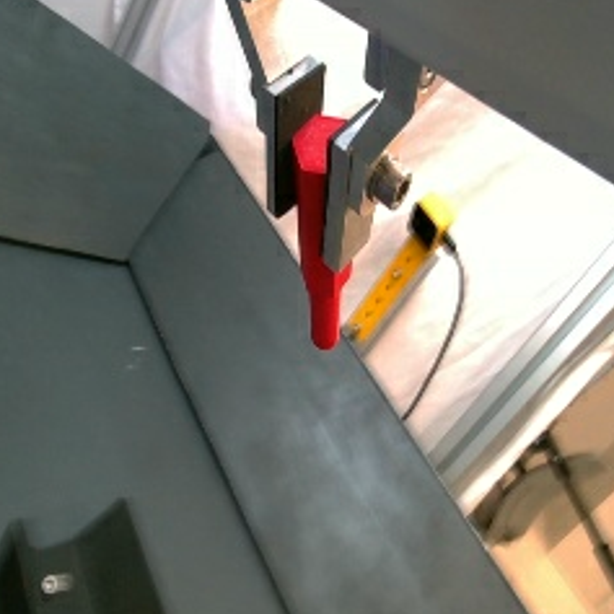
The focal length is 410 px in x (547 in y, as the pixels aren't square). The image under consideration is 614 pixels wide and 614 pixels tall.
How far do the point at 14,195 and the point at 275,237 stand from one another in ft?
1.062

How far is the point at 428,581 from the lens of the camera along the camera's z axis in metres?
0.424

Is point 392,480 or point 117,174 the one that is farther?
point 117,174

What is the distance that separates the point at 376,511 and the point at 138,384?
0.284 metres

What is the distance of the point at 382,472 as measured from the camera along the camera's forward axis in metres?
0.467

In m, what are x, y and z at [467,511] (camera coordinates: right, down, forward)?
(0.200, 0.191, 0.513)

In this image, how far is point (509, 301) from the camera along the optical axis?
0.540 m

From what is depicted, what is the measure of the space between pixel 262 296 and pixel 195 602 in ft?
0.954

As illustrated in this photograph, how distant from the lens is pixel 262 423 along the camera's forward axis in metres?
0.478

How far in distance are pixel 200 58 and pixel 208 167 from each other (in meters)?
0.199

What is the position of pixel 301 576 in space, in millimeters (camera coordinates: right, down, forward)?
(-6, 207, 416)

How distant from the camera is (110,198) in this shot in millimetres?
521

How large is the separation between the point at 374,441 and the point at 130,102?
46.0cm

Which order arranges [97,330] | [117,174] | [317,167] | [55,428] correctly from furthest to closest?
1. [117,174]
2. [97,330]
3. [55,428]
4. [317,167]

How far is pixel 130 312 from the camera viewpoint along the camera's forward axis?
1.672 feet

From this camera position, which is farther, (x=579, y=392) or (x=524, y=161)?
(x=524, y=161)

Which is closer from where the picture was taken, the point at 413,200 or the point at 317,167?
the point at 317,167

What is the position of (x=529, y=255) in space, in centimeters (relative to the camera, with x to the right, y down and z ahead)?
(28.8, -5.1, 53.4)

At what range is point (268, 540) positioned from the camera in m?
0.427

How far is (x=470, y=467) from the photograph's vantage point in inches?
19.83

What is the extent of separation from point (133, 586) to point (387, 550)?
0.852ft

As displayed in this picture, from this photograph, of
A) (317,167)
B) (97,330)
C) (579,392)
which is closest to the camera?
(317,167)

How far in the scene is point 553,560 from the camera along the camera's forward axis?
5.975 ft
